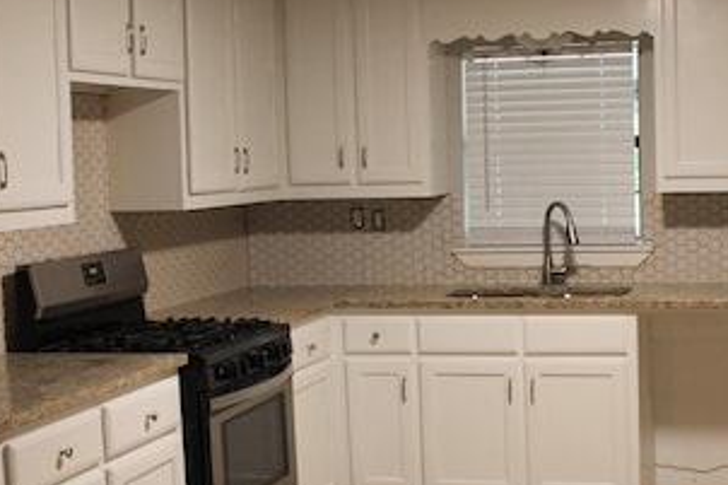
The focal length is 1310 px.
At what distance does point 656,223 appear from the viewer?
5315mm

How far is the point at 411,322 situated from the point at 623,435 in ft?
2.97

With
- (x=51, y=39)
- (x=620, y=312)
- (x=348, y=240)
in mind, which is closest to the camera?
(x=51, y=39)

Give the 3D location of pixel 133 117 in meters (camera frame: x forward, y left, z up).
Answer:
(4.64, 0.79, 0.43)

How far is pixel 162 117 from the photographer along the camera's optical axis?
459cm

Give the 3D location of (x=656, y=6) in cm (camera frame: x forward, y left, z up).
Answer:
(499, -112, 91)

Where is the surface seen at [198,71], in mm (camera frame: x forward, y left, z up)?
(4703, 575, 600)

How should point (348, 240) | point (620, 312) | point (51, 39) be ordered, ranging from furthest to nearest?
point (348, 240)
point (620, 312)
point (51, 39)

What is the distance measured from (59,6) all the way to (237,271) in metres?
2.07

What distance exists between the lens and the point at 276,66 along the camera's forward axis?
17.6 ft

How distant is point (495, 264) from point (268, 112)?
114 cm

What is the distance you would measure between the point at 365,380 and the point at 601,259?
1.13 meters

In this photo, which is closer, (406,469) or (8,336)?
(8,336)

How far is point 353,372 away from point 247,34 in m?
1.35

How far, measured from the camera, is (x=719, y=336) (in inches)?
207

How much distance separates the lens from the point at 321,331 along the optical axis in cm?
496

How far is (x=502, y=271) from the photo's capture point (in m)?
5.54

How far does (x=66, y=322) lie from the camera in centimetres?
425

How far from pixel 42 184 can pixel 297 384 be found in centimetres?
135

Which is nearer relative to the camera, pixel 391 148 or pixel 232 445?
pixel 232 445

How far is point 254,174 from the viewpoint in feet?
16.9

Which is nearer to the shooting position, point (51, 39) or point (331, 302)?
point (51, 39)

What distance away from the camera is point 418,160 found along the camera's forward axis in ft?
17.4
